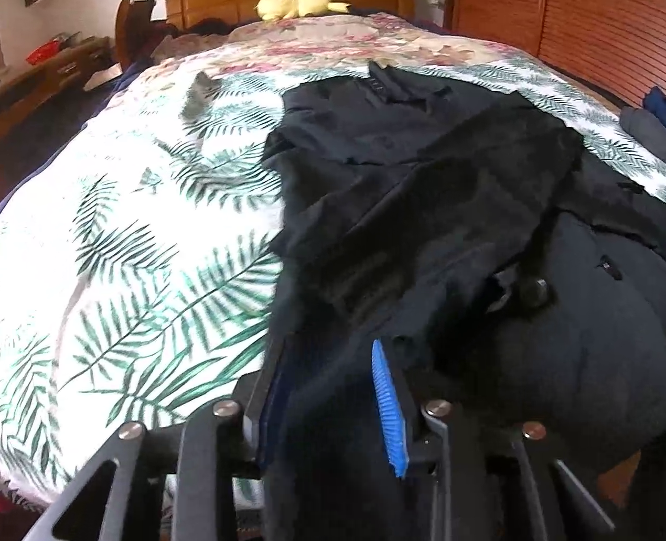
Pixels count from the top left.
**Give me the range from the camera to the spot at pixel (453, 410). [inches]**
Roughly 2.9 in from the viewpoint.

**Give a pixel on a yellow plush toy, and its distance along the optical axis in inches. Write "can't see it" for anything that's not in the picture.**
(299, 4), 48.5 in

